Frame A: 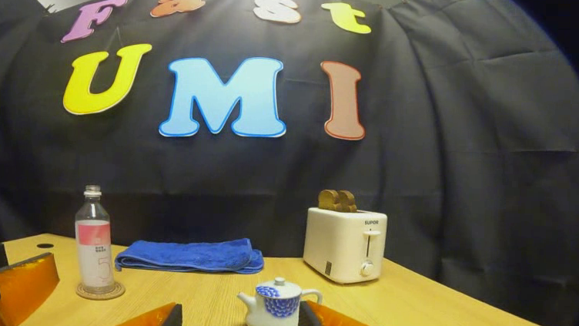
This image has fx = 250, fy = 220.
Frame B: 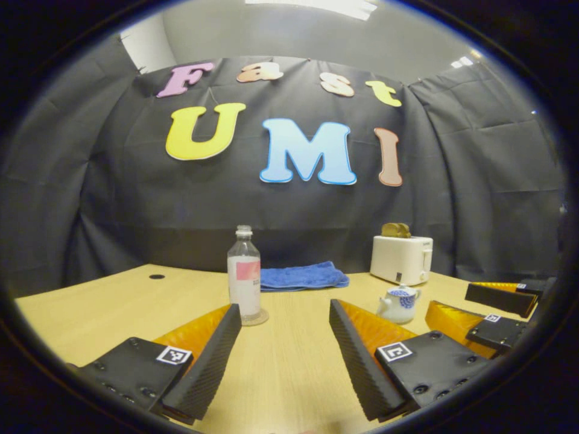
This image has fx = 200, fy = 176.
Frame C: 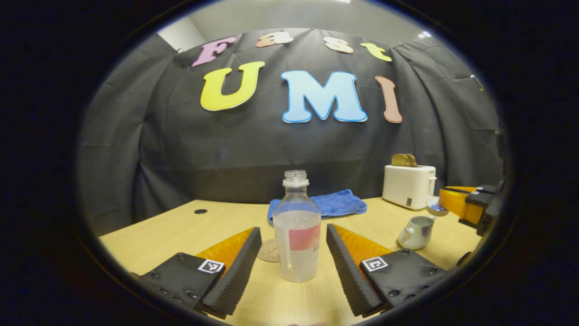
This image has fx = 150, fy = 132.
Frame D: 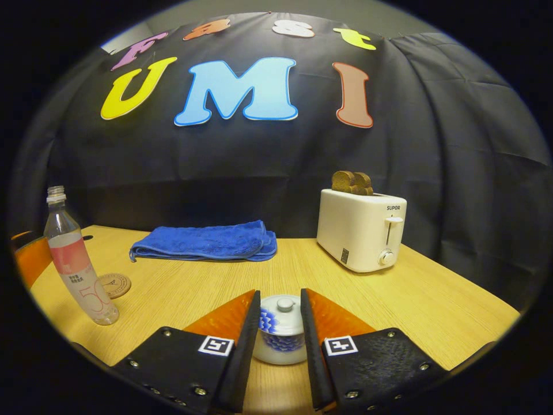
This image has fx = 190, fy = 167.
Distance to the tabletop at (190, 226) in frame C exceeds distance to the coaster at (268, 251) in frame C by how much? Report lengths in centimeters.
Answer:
9 centimetres
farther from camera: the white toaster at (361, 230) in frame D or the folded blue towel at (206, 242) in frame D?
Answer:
the folded blue towel
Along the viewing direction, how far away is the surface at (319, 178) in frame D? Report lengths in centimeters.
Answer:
51 centimetres
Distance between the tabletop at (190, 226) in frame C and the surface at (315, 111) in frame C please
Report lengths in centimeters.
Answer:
70 centimetres
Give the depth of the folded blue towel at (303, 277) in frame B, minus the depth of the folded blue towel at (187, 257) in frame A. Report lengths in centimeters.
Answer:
10 centimetres
